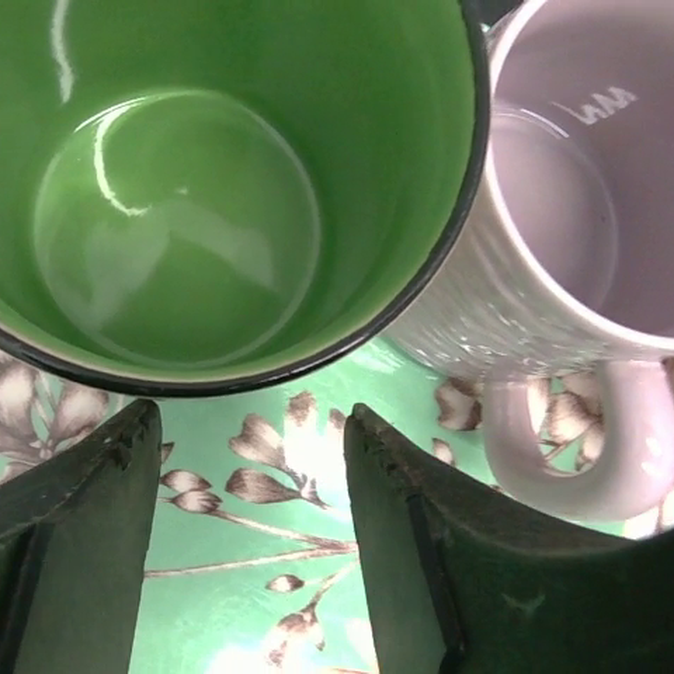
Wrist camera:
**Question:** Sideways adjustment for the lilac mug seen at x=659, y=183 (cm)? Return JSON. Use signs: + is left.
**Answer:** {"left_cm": -12.5}

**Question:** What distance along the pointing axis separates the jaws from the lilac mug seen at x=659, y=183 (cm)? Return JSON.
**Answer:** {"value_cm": 7.4}

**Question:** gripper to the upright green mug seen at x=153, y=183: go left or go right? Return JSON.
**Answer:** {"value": "left"}

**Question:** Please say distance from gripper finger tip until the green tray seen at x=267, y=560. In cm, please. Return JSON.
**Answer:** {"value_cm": 7.1}

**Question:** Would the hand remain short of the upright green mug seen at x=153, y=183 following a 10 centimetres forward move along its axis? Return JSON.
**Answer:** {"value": false}

